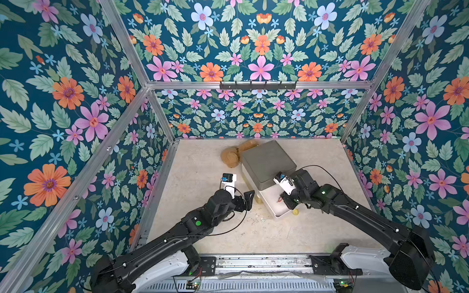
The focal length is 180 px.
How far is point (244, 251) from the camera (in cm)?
79.3
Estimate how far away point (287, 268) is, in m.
0.755
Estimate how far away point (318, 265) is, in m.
0.745
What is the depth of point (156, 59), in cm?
86.5
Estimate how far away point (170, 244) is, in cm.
48.1
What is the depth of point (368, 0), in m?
0.696
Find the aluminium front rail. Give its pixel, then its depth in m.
(240, 273), 0.736 m
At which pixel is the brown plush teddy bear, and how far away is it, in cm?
(232, 156), 99.3 cm
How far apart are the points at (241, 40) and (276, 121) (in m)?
0.518
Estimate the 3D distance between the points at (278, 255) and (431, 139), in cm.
76.1
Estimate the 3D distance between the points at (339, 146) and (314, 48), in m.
0.649
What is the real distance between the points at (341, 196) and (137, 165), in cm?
93.3
